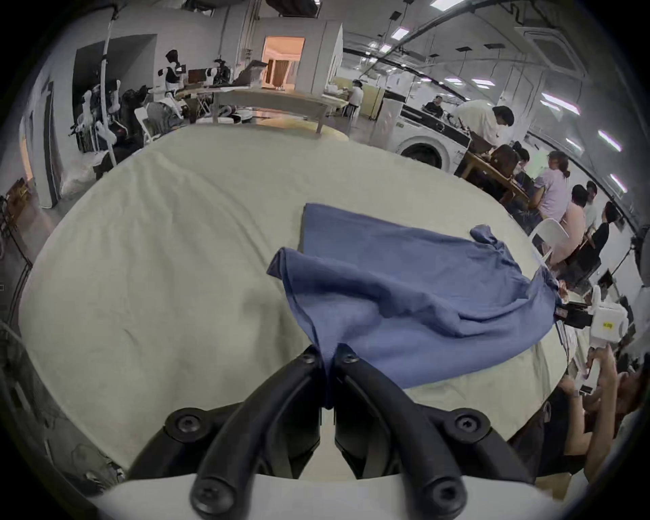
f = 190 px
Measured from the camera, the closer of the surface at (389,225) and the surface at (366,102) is the surface at (389,225).
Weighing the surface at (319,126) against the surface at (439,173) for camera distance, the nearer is the surface at (439,173).
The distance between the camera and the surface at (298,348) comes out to 19 cm.
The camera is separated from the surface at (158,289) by 18 cm.
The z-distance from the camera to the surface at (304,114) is 91 cm.
